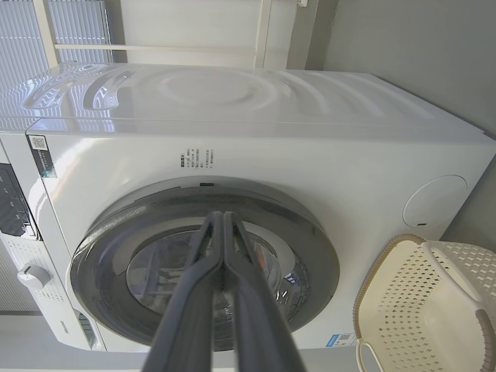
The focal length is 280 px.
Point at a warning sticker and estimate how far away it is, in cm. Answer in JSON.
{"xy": [195, 157], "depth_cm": 37.4}
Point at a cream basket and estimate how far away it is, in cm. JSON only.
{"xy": [456, 322], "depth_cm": 46.9}
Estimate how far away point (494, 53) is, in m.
0.390
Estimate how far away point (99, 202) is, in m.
0.414
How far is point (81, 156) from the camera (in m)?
0.371
